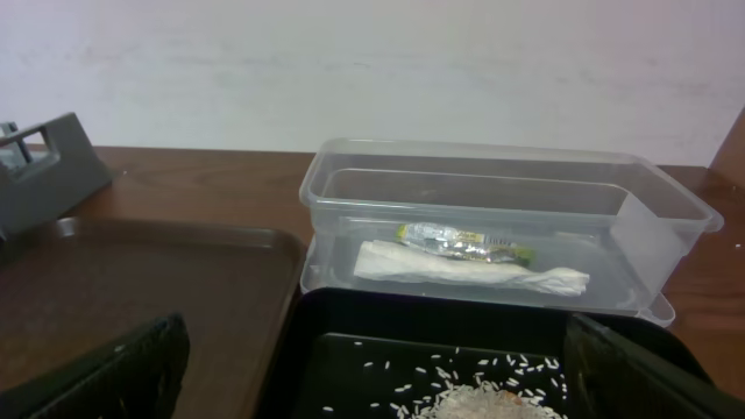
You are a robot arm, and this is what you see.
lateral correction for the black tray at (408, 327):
right
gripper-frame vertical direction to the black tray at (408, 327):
down
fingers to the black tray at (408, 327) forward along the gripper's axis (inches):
6.2
